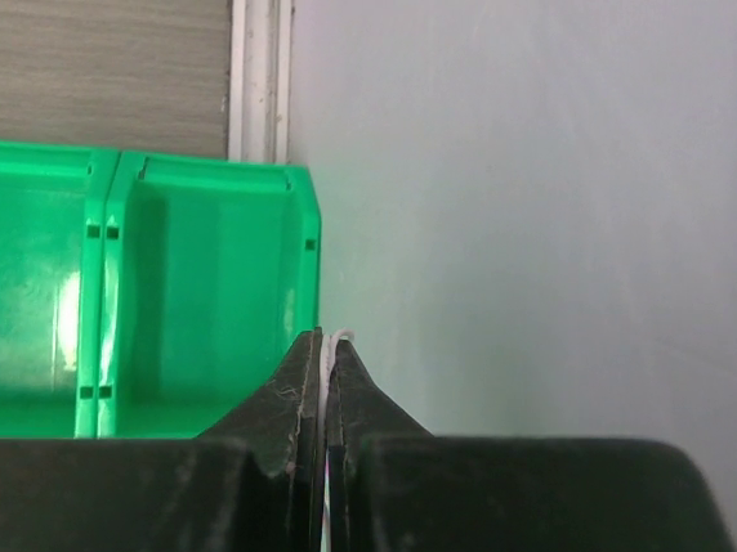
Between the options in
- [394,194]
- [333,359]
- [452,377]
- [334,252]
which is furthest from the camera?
[334,252]

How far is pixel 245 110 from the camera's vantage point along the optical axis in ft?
1.327

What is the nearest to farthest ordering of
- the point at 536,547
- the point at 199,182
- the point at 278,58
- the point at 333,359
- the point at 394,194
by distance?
the point at 536,547
the point at 333,359
the point at 394,194
the point at 199,182
the point at 278,58

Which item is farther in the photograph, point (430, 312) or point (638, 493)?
point (430, 312)

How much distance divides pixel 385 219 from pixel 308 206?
0.380 ft

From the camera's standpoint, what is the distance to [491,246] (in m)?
0.157

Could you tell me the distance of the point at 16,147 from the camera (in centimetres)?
32.5

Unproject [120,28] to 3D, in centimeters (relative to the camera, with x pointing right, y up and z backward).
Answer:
(-17.2, 17.2, -37.7)

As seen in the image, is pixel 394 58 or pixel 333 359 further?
pixel 394 58

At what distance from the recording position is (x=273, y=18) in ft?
1.348

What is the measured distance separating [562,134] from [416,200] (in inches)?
3.19

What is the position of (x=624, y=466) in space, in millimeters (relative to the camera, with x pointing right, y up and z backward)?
(16, -12, -35)

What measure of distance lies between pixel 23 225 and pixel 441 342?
0.310 metres

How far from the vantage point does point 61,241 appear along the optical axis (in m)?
0.362

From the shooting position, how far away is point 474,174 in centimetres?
16.7

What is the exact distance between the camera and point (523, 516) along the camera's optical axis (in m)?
0.032

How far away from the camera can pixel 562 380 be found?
0.128 meters

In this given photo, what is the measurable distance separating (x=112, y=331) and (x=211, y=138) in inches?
6.42

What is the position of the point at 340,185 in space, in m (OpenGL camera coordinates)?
(-0.015, 0.048, -0.299)

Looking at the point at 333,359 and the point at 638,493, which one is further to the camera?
the point at 333,359

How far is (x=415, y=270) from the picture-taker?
20.6 centimetres

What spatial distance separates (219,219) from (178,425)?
14.4 centimetres

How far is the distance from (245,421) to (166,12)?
38.6cm
